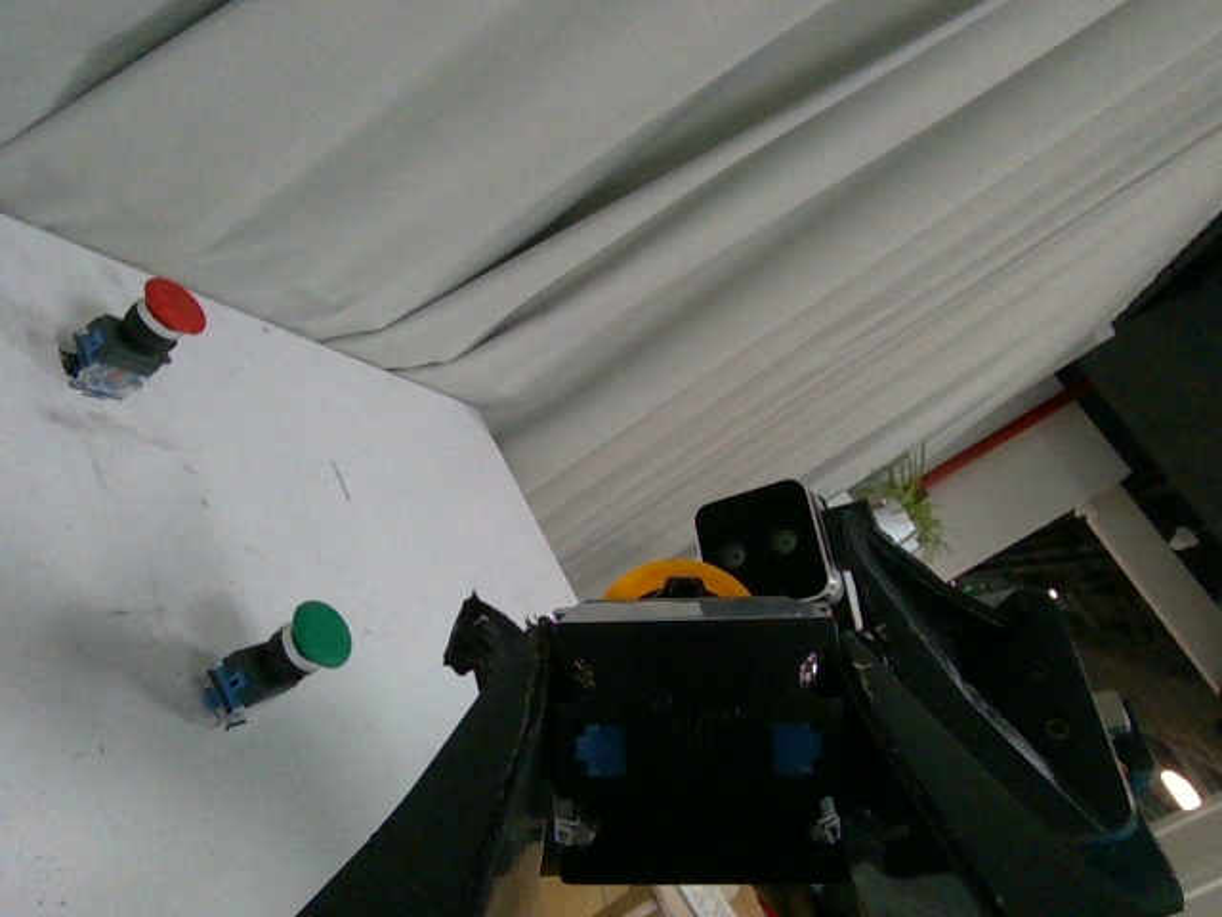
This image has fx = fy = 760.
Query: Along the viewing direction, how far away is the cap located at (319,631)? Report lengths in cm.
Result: About 39.6 centimetres
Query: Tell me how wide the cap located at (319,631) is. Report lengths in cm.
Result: About 3.8 centimetres
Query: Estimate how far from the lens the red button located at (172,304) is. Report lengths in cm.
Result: About 43.3 centimetres
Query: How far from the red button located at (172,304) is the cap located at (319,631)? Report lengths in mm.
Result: About 208 millimetres
